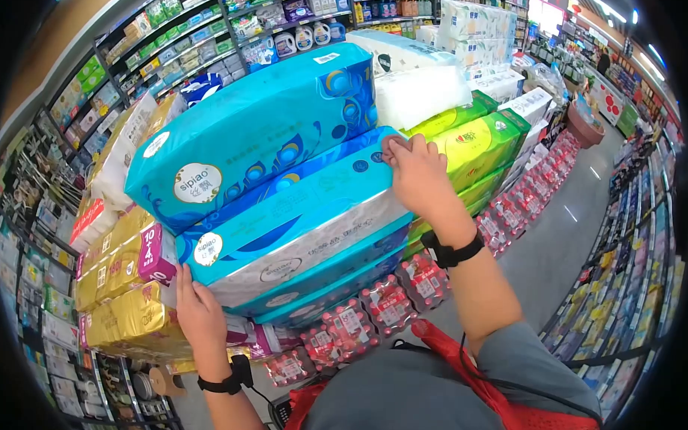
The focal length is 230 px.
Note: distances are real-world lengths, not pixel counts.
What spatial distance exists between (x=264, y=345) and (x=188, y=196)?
0.592m

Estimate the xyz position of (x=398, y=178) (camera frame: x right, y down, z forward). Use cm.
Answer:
(8.7, -5.8, 35.4)

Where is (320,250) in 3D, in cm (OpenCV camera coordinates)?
(-4.7, 7.2, 45.4)

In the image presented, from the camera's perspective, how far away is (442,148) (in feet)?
1.911

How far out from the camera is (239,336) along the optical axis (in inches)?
20.34

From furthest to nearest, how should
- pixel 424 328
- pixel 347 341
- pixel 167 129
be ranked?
pixel 347 341 > pixel 424 328 > pixel 167 129

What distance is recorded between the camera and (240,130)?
329 mm

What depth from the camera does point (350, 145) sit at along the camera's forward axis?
45.1 centimetres

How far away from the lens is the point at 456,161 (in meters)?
0.557

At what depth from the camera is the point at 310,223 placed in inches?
14.95

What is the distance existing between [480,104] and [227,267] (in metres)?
0.932

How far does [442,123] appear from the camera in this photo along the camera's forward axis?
0.639m

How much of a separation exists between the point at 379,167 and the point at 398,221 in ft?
0.549

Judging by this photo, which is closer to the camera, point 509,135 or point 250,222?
point 250,222

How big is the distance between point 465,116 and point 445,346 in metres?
0.696

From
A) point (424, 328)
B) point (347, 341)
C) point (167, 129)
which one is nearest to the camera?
point (167, 129)

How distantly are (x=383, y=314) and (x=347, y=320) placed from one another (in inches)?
5.68

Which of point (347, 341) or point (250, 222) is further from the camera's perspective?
point (347, 341)

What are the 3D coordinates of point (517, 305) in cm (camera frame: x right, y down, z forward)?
(28.4, 15.3, 27.6)

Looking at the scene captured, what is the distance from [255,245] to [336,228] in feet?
0.479

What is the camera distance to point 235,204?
0.419 metres

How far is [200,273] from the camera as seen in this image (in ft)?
1.176

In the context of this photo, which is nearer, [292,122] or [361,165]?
[292,122]
